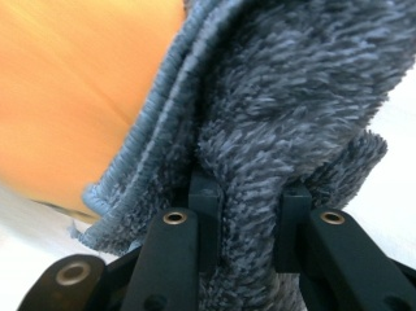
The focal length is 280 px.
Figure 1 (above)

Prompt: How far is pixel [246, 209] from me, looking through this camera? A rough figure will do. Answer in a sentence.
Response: Pixel [246, 209] has a depth from the camera of 7 centimeters.

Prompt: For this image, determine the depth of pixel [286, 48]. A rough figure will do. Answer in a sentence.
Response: From where the picture was taken, pixel [286, 48] is about 6 centimeters away.

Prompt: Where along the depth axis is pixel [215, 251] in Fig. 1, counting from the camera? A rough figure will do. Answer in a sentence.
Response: The camera sees pixel [215, 251] in Fig. 1 at a depth of 8 centimeters.

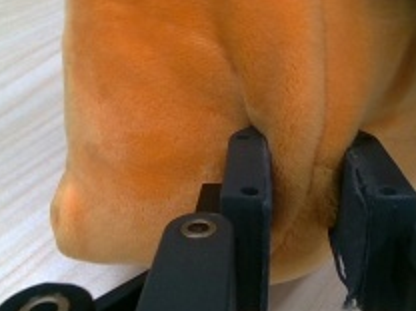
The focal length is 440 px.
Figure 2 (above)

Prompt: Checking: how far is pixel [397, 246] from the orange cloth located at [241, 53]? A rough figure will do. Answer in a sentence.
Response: The actual distance between pixel [397, 246] and the orange cloth located at [241, 53] is close to 5 centimeters.

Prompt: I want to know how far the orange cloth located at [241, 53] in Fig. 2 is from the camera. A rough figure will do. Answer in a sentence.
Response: The estimated depth of the orange cloth located at [241, 53] in Fig. 2 from the camera is 9 centimeters.

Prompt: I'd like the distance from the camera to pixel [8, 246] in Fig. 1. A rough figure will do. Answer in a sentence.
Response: Along the camera's viewing axis, pixel [8, 246] in Fig. 1 is 16 centimeters out.

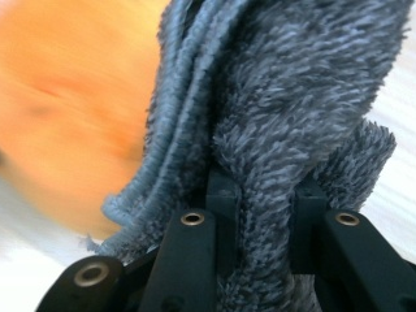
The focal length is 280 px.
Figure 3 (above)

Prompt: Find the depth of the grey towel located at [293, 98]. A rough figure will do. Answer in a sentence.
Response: Seen from the camera, the grey towel located at [293, 98] lies at a depth of 7 centimeters.

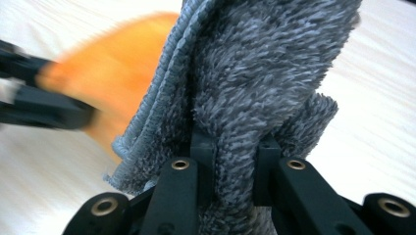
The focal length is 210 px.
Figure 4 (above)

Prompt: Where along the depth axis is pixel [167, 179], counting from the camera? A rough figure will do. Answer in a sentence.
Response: Pixel [167, 179] is at a depth of 6 centimeters.

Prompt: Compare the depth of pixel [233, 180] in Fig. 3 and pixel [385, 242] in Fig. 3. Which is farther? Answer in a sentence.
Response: Seen from the camera, of pixel [233, 180] in Fig. 3 and pixel [385, 242] in Fig. 3 the further one is pixel [233, 180] in Fig. 3.

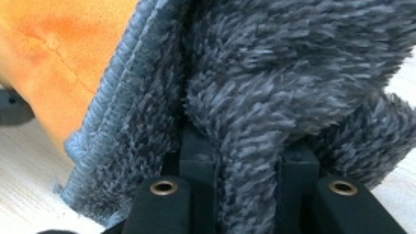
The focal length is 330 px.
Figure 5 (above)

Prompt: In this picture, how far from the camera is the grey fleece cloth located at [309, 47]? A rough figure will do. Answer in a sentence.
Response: The distance from the camera to the grey fleece cloth located at [309, 47] is 7 centimeters.

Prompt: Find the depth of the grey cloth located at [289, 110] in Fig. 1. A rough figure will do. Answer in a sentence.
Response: Relative to the camera, the grey cloth located at [289, 110] in Fig. 1 sits at a depth of 7 centimeters.

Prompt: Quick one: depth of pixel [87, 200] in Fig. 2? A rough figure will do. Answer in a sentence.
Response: The picture puts pixel [87, 200] in Fig. 2 at a depth of 11 centimeters.

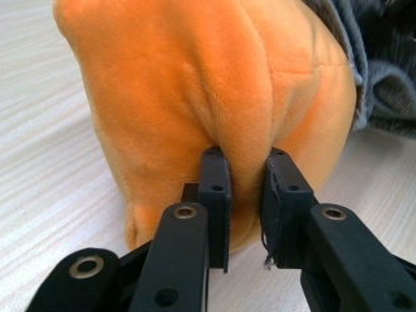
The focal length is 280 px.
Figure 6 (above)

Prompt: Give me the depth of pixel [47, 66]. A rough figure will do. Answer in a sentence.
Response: The depth of pixel [47, 66] is 23 centimeters.

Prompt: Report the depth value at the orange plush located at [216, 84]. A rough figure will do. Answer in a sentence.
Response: Measured from the camera, the orange plush located at [216, 84] is 9 centimeters away.

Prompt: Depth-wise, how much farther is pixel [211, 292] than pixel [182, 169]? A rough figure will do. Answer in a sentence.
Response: Seen from the camera, pixel [211, 292] lies further off than pixel [182, 169] by about 3 centimeters.

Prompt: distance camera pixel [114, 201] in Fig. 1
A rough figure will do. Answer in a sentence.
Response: Pixel [114, 201] in Fig. 1 has a depth from the camera of 8 centimeters.

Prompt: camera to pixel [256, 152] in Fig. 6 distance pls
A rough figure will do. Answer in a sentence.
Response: From the lens, pixel [256, 152] in Fig. 6 is about 9 centimeters away.

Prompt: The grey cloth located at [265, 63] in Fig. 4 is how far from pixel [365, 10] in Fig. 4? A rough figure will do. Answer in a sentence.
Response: Measured point to point, pixel [365, 10] in Fig. 4 and the grey cloth located at [265, 63] in Fig. 4 are 34 centimeters apart.

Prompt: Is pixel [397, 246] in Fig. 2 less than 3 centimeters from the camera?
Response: no

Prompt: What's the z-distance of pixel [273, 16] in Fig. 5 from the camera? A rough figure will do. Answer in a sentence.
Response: As far as I can tell, pixel [273, 16] in Fig. 5 is 7 centimeters from the camera.

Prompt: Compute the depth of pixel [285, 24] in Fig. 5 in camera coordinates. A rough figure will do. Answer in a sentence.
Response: The depth at pixel [285, 24] in Fig. 5 is 7 centimeters.

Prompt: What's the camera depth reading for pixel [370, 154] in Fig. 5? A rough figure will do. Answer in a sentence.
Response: Pixel [370, 154] in Fig. 5 lies at roughly 9 centimeters from the camera.

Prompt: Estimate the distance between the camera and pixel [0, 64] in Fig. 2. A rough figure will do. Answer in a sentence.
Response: Looking through the camera, pixel [0, 64] in Fig. 2 is about 23 centimeters away.

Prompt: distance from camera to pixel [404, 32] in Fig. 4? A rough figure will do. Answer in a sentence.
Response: As far as I can tell, pixel [404, 32] in Fig. 4 is 29 centimeters from the camera.

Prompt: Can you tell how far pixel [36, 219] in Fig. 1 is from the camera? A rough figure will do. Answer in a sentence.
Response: Seen from the camera, pixel [36, 219] in Fig. 1 lies at a depth of 16 centimeters.

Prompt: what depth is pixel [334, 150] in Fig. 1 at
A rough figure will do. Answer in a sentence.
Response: The picture puts pixel [334, 150] in Fig. 1 at a depth of 7 centimeters.

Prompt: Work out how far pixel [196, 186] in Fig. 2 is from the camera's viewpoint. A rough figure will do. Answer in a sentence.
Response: From where the picture was taken, pixel [196, 186] in Fig. 2 is about 10 centimeters away.

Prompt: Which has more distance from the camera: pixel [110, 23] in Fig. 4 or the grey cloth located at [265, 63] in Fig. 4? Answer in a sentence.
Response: Of the grey cloth located at [265, 63] in Fig. 4 and pixel [110, 23] in Fig. 4, the one sitting further away is pixel [110, 23] in Fig. 4.

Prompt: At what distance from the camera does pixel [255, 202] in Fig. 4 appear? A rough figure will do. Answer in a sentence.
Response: From where the picture was taken, pixel [255, 202] in Fig. 4 is about 8 centimeters away.

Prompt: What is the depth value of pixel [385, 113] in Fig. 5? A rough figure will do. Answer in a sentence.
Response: The camera's distance to pixel [385, 113] in Fig. 5 comes out to 8 centimeters.

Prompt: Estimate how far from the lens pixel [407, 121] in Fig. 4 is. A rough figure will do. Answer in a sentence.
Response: From where the picture was taken, pixel [407, 121] in Fig. 4 is about 22 centimeters away.

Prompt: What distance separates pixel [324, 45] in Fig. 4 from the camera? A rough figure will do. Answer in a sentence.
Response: The picture puts pixel [324, 45] in Fig. 4 at a depth of 6 centimeters.

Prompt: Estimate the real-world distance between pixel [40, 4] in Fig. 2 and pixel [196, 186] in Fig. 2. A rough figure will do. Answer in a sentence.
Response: In the real scene, pixel [40, 4] in Fig. 2 and pixel [196, 186] in Fig. 2 are separated by 21 centimeters, point to point.

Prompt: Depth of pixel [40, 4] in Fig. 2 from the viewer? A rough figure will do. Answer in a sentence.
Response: Looking through the camera, pixel [40, 4] in Fig. 2 is about 27 centimeters away.

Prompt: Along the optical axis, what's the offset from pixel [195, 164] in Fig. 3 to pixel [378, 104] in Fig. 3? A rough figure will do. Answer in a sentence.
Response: With pixel [195, 164] in Fig. 3 set to zero depth, pixel [378, 104] in Fig. 3 sits at 12 centimeters.

